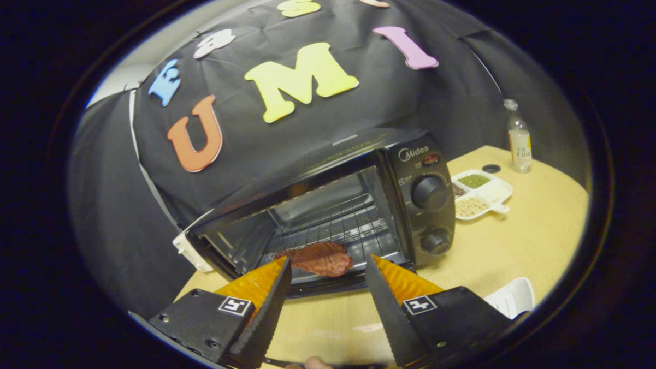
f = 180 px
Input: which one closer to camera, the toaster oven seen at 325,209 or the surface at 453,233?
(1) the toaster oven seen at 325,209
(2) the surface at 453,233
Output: 2
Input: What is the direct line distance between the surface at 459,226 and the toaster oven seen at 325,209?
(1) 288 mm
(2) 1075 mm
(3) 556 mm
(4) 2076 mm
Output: 1
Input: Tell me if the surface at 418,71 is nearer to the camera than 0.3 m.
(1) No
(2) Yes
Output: 1
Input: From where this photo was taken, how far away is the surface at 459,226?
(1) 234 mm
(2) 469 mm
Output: 1
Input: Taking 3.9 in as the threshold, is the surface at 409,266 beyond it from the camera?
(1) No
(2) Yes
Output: 2
